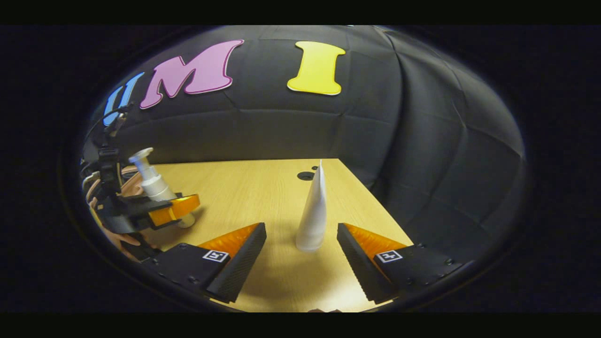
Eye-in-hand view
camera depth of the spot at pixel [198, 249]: 6.4 centimetres
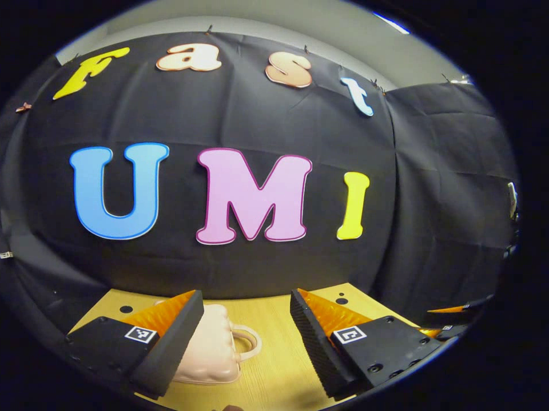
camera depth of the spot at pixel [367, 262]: 83.8 centimetres
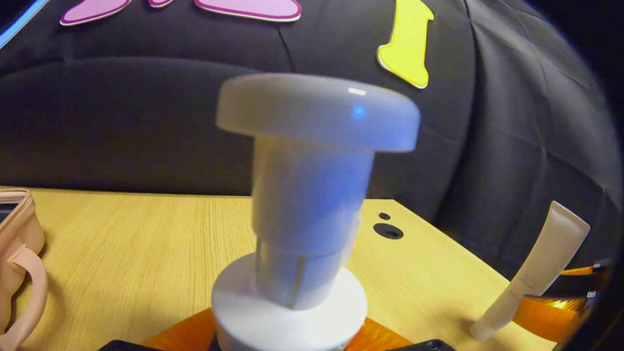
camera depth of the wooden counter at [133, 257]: 19.0 centimetres
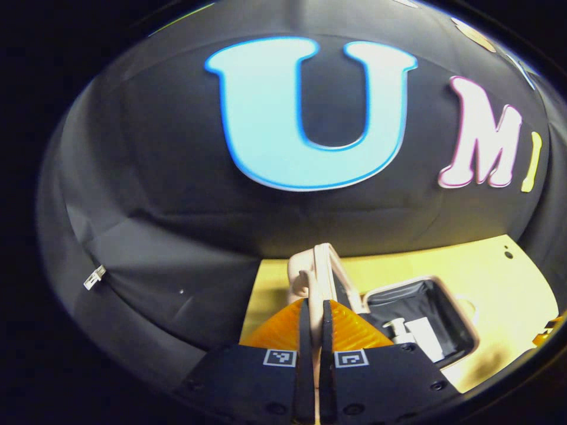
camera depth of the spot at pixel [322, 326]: 9.2 centimetres
